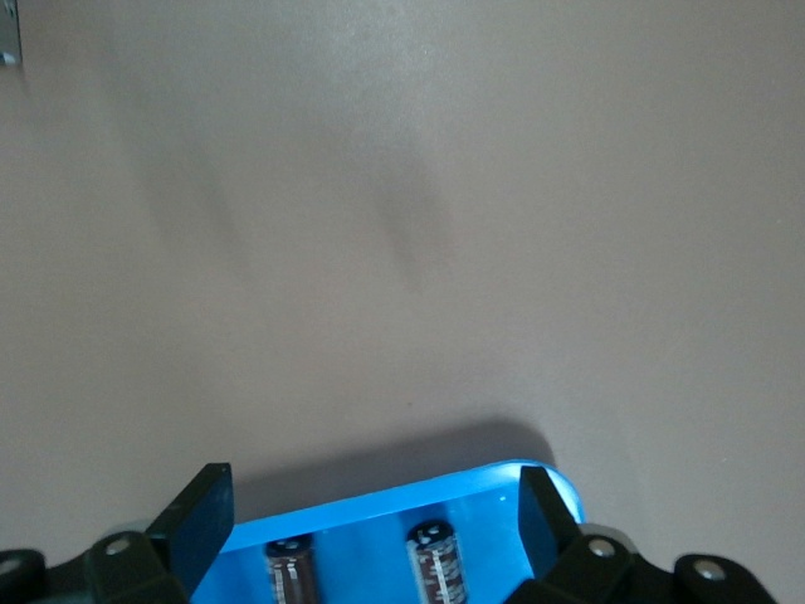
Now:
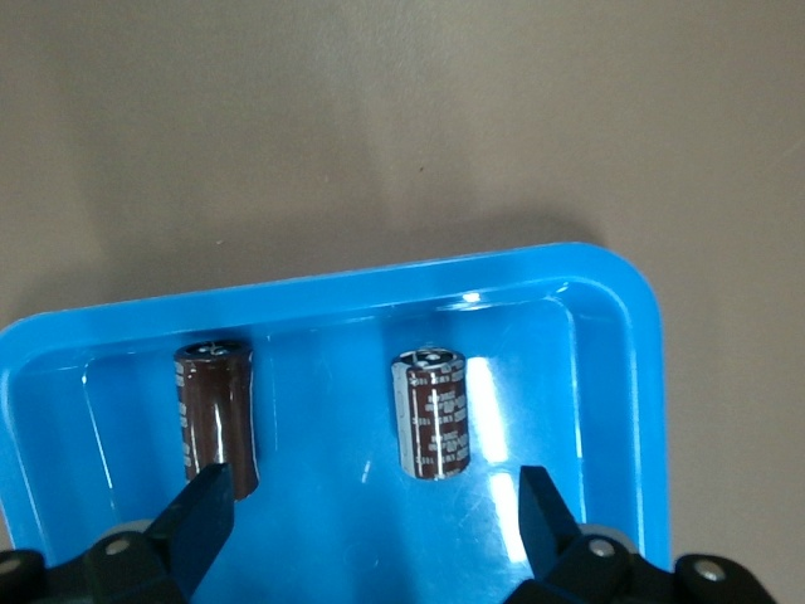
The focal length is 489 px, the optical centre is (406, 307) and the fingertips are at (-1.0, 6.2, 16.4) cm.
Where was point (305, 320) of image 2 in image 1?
[345, 524]
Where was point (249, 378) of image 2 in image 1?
[314, 560]
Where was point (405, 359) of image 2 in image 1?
[415, 535]
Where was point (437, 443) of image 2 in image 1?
[442, 594]
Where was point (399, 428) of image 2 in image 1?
[416, 584]
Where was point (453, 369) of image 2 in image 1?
[445, 545]
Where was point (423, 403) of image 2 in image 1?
[428, 571]
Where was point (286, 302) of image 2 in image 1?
[332, 519]
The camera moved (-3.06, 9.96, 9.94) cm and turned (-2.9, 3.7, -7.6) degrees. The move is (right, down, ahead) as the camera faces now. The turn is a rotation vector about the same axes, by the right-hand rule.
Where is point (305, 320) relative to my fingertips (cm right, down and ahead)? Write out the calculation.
Match in image 1: (345, 524)
Lens distortion: small
Corrected for the turn = (345, 524) rotated by (2.9, -3.7, 7.6) degrees = (288, 486)
Shift in y = 486 − 320 = 166 px
Pixels from centre = 486 − 307 = 179 px
Depth = (focal length × move down − pixels from centre × move ahead) / shift = (489 × 9.96 − 179 × 9.94) / 166 = (4870.44 − 1779.26) / 166 = 3091.18 / 166 = 18.6 cm
Right of the camera = (x − centre x) × depth / focal length = (305 − 406) × 18.6 / 489 = -3.8 cm
Down from the camera = (y − centre y) × depth / focal length = (320 − 307) × 18.6 / 489 = 0.5 cm
From the fingertips = (right, down, depth) − fingertips = (-3.8, 0.5, 18.6) − (-1.0, 6.2, 16.4) = (-2.8, -5.7, 2.2) cm
Between the fingers? no
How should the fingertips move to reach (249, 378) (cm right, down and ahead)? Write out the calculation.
Match in image 1: (314, 560)
Lens distortion: small
Corrected for the turn = (314, 560) rotated by (2.9, -3.7, 7.6) degrees = (253, 517)
Shift in y = 517 − 378 = 139 px
Pixels from centre = 517 − 307 = 210 px
Depth = (focal length × move down − pixels from centre × move ahead) / shift = (489 × 9.96 − 210 × 9.94) / 139 = (4870.44 − 2087.4) / 139 = 2783.04 / 139 = 20.0 cm
Right of the camera = (x − centre x) × depth / focal length = (249 − 406) × 20.0 / 489 = -6.4 cm
Down from the camera = (y − centre y) × depth / focal length = (378 − 307) × 20.0 / 489 = 2.9 cm
From the fingertips = (right, down, depth) − fingertips = (-6.4, 2.9, 20.0) − (-1.0, 6.2, 16.4) = (-5.4, -3.3, 3.6) cm
Between the fingers? no
